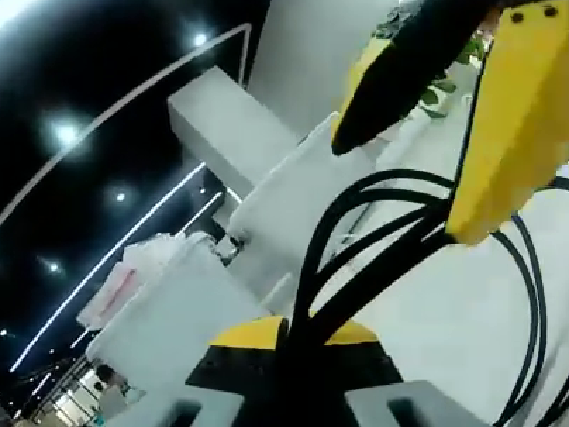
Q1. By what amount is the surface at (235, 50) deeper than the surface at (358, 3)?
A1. 1.26 meters.

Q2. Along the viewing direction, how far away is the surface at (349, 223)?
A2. 0.75 meters.

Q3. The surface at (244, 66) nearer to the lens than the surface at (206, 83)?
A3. No.

